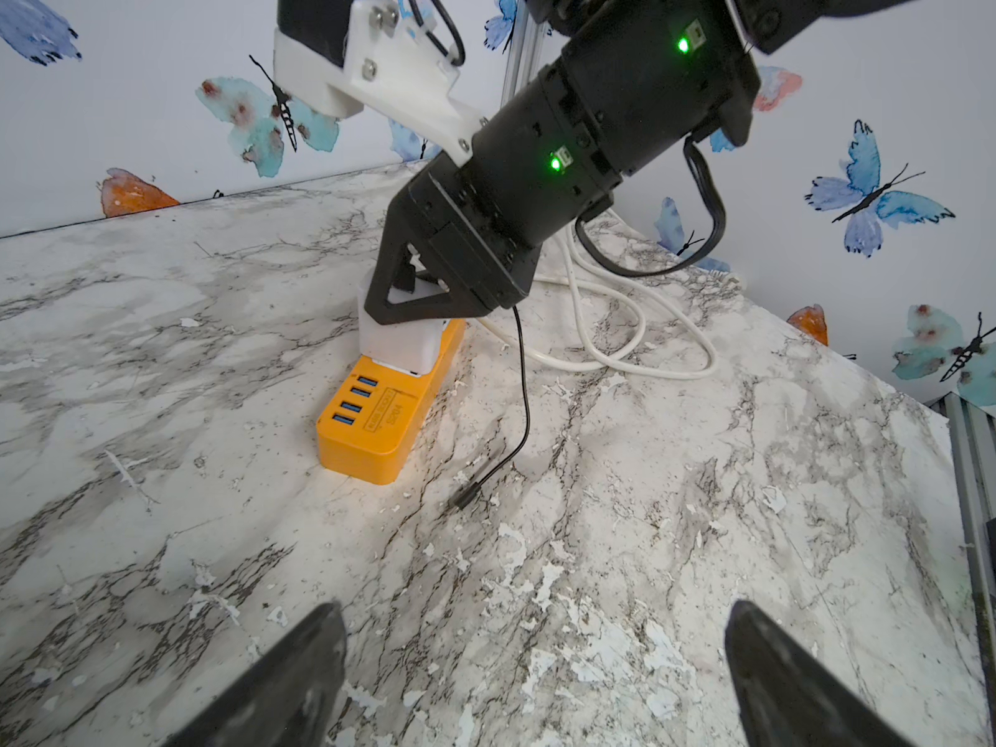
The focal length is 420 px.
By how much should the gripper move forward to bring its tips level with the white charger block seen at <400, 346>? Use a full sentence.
For the fingertips to be even with the white charger block seen at <400, 346>, the arm must advance 18.5 cm.
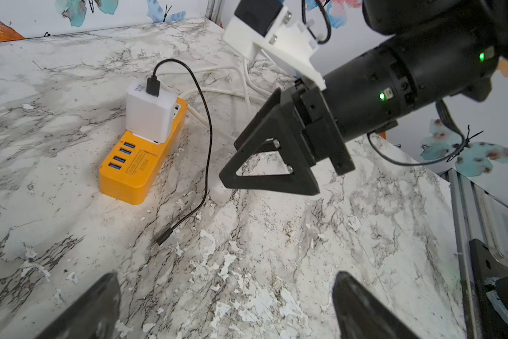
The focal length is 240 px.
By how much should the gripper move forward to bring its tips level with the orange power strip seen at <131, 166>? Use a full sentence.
For the fingertips to be even with the orange power strip seen at <131, 166>, the arm must advance 15.3 cm.
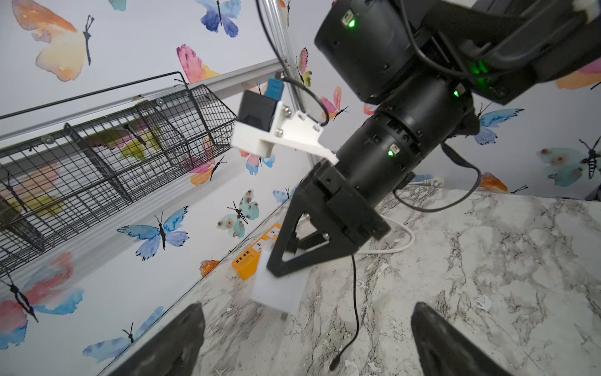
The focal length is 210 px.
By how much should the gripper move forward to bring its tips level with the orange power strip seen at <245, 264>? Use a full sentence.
For the fingertips to be even with the orange power strip seen at <245, 264>, the arm must advance 30.8 cm.
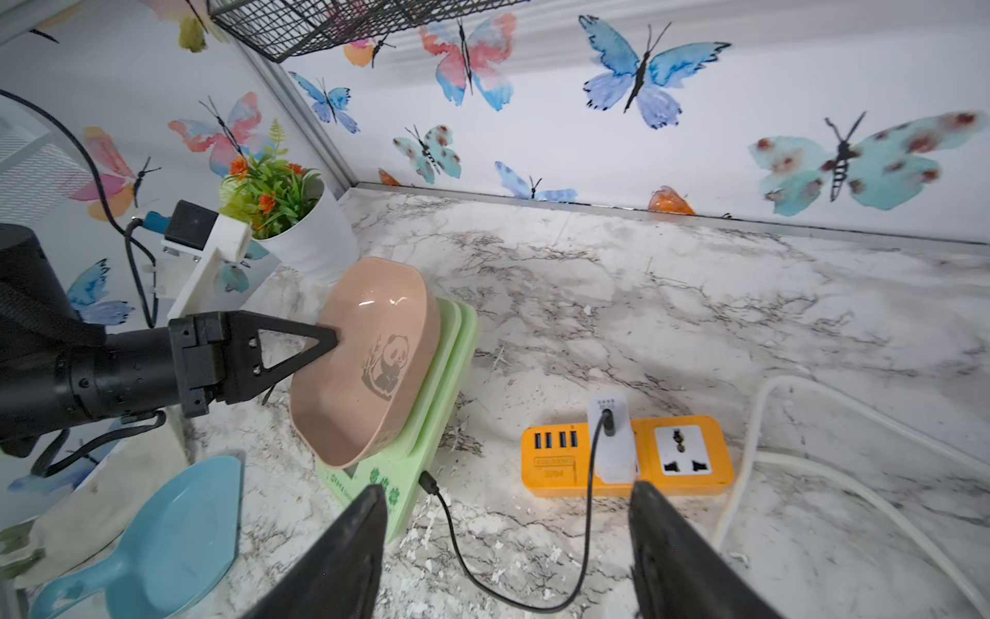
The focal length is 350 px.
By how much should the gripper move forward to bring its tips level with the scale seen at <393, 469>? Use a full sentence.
For the fingertips to be even with the scale seen at <393, 469>, the arm must advance 12.6 cm.
